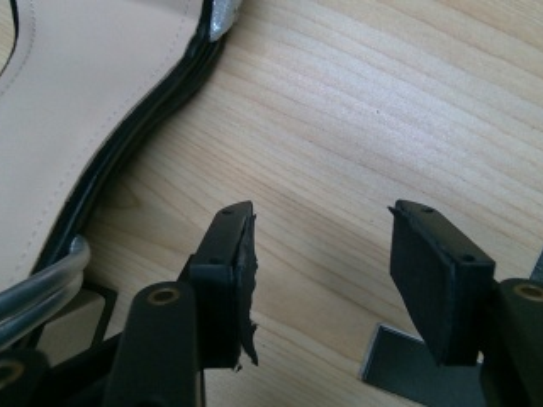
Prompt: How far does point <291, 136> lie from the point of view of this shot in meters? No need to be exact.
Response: 0.14

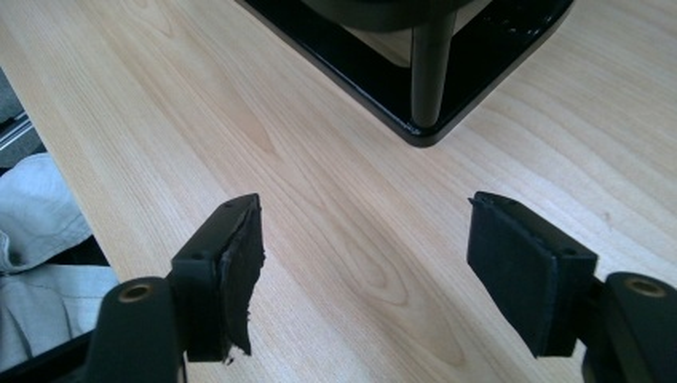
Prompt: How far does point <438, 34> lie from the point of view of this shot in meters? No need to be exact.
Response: 0.13

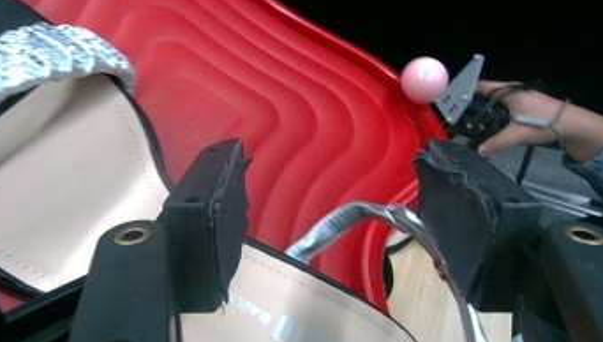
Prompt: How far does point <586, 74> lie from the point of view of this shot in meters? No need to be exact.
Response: 0.65

